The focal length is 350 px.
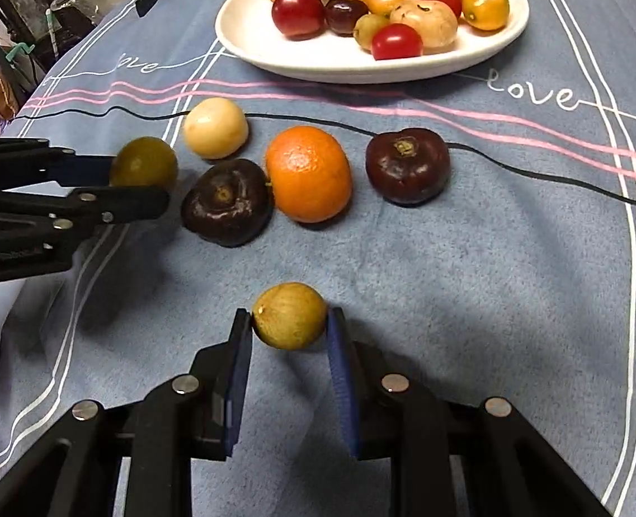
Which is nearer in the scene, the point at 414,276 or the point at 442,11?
the point at 414,276

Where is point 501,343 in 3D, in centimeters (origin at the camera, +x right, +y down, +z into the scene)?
(7.6, 3.6, 12.4)

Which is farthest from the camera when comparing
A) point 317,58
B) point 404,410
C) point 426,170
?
point 317,58

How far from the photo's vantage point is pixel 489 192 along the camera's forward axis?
0.149 m

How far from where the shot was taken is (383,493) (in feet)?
0.367

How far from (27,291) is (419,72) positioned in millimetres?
307

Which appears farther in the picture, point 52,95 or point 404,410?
point 52,95

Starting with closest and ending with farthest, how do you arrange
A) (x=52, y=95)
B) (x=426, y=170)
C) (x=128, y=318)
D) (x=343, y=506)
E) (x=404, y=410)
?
(x=404, y=410)
(x=343, y=506)
(x=426, y=170)
(x=128, y=318)
(x=52, y=95)

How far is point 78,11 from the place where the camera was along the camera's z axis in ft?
2.841

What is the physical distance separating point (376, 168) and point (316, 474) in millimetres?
137

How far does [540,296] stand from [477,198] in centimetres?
5.5

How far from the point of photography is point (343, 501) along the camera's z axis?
113 millimetres

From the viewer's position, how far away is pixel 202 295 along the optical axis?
16.6 cm

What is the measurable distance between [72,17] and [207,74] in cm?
143.6

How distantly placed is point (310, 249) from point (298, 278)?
1.5 cm

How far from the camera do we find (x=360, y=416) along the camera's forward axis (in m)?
0.076

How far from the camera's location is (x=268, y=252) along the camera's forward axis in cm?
16.7

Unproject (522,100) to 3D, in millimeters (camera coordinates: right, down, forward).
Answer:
(127, -92, 166)

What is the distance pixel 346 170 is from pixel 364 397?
98 mm

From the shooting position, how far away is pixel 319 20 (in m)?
0.211

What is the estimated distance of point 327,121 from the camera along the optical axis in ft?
0.627

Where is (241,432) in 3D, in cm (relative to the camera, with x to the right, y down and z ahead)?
(-3.1, 7.6, 13.3)

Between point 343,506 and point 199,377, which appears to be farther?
point 343,506
